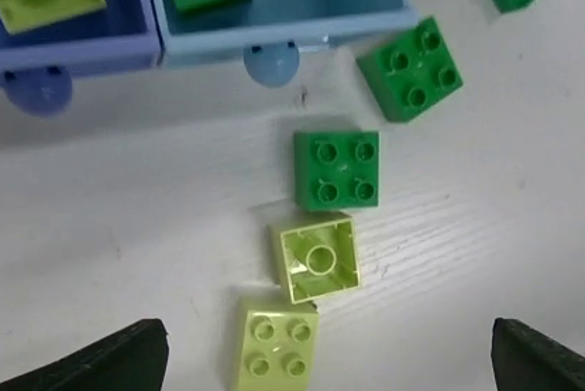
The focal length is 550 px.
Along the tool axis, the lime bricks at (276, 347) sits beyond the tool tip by 0.04 m.
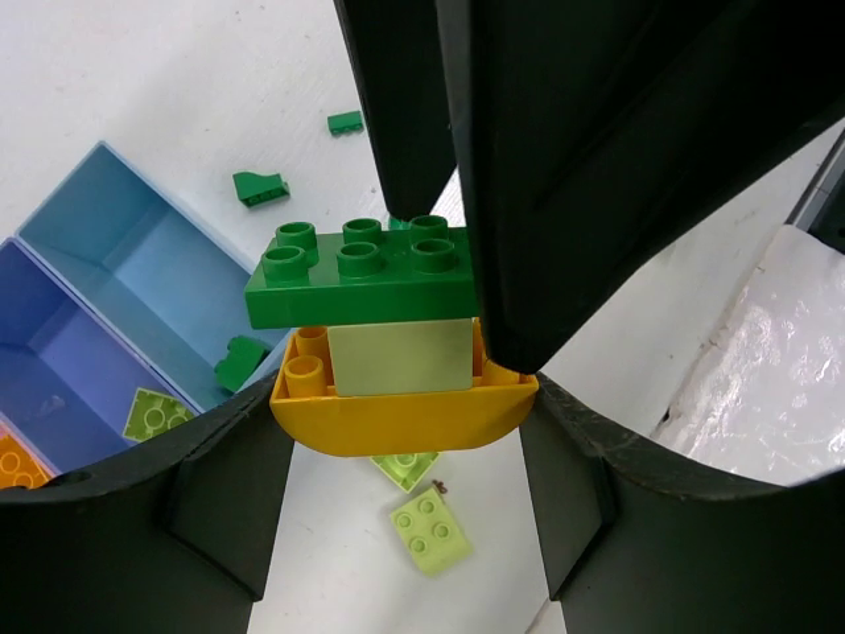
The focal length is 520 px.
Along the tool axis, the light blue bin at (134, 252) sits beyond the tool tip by 0.18 m.
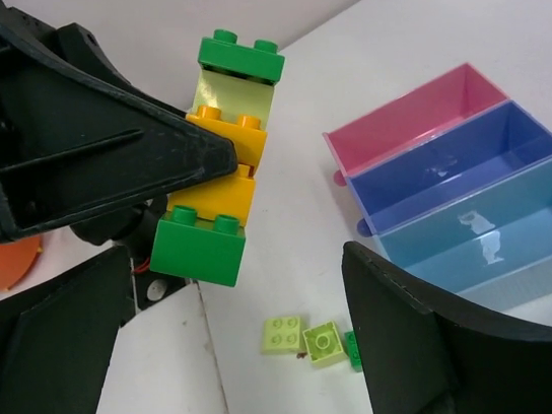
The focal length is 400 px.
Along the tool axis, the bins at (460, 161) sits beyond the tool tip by 0.21 m.
